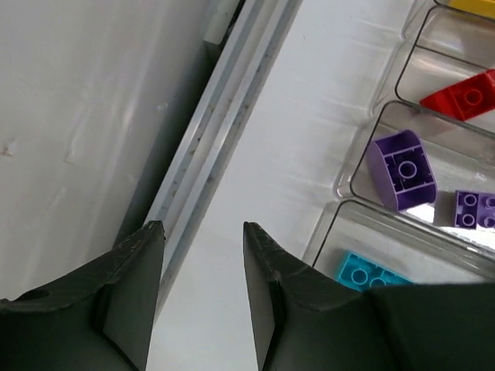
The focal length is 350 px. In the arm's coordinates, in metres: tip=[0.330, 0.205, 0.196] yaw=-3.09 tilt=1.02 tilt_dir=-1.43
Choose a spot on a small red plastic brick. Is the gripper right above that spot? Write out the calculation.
Small red plastic brick: at (473, 96)
Spot straight below the gripper: (237, 230)
Offset right in the picture ≈ 0.202 m
Offset up in the picture ≈ 0.110 m
Picture right, in the arm's axes = (cos(yaw), sin(yaw)) = (cos(-3.09), sin(-3.09)) = (-0.999, -0.052)
Picture up, in the arm's axes = (-sin(yaw), cos(yaw)) = (0.052, -0.999)
Move = offset right * picture right + offset up * picture up = 0.202 * (-0.999, -0.052) + 0.110 * (0.052, -0.999) = (-0.196, -0.120) m
Target = tip + move = (0.330, 0.205) + (-0.196, -0.120) = (0.134, 0.085) m
Length of the move = sqrt((-0.196)^2 + (-0.120)^2) = 0.230 m
Lined up (within 0.02 m)? 0.230 >= 0.02, so no
